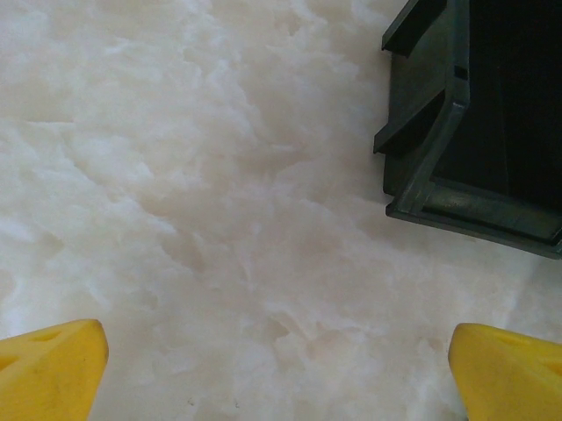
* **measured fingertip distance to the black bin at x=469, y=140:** 23cm
